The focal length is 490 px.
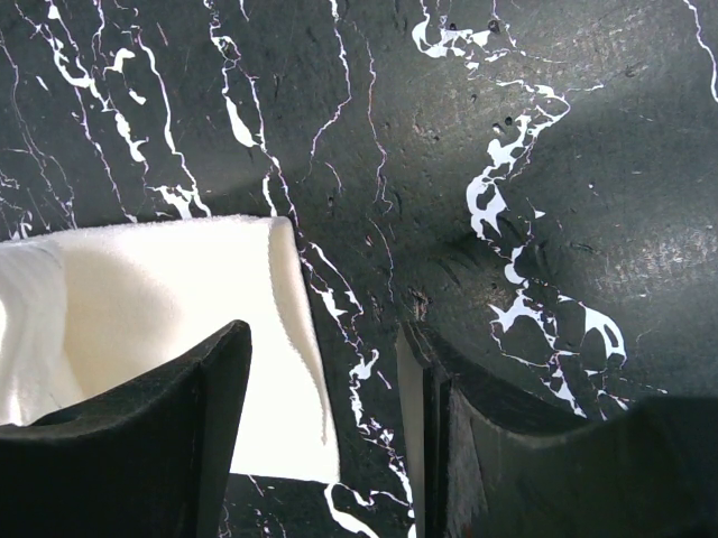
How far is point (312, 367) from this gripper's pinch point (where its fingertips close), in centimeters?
12.4

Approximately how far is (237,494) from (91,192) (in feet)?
0.70

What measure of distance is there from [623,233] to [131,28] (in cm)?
25.4

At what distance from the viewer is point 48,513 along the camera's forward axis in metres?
0.05

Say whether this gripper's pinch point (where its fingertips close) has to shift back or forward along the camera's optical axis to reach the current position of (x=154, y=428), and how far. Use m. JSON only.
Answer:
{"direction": "back", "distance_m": 0.076}

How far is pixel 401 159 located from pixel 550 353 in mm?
111

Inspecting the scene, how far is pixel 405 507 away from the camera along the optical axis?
0.27 metres

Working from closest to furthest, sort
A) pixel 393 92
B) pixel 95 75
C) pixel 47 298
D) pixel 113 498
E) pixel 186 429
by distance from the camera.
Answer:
pixel 113 498 < pixel 186 429 < pixel 47 298 < pixel 393 92 < pixel 95 75

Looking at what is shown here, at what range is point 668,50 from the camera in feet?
0.58

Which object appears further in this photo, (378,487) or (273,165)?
(378,487)

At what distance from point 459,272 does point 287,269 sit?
0.287ft

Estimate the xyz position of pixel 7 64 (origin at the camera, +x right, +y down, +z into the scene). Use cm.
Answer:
(-20.8, -12.1, 28.1)

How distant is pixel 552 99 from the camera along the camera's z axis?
0.19 metres

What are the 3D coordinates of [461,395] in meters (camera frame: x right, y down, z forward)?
(0.018, 0.022, 0.086)

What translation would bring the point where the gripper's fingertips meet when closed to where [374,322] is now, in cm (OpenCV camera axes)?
(1.9, 0.8, 9.8)

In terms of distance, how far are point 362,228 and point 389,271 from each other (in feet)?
0.08

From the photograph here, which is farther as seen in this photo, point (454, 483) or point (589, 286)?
point (589, 286)

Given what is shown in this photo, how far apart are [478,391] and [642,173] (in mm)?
147

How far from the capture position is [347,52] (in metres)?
0.21

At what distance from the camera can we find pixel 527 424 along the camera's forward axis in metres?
0.07

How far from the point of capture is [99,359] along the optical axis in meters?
0.30

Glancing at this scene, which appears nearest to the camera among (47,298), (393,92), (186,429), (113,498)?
(113,498)

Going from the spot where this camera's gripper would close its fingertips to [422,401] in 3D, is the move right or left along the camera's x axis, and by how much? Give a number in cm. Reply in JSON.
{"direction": "right", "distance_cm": 2.5}

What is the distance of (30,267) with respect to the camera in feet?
0.61

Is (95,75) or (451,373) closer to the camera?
(451,373)

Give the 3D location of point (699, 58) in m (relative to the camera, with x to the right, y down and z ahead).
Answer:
(0.121, -0.075, 0.174)

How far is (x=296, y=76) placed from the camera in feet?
0.74
